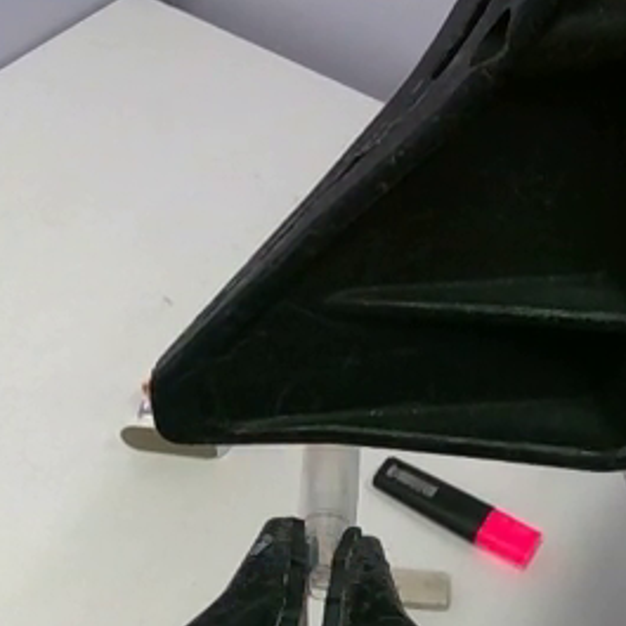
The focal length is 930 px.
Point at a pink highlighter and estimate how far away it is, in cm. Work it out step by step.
Location: (492, 530)
Opposite edges: (378, 473), (534, 551)
Size in the image = sqrt((534 - 378)**2 + (551 - 473)**2) = 174 px
Physical size ~ 10.5 cm
Distance from the camera = focal length * physical size / size in the image = 930 * 10.5 / 174 = 56.1 cm
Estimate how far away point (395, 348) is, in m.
0.15
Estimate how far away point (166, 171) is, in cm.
73.4
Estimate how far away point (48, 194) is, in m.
0.71
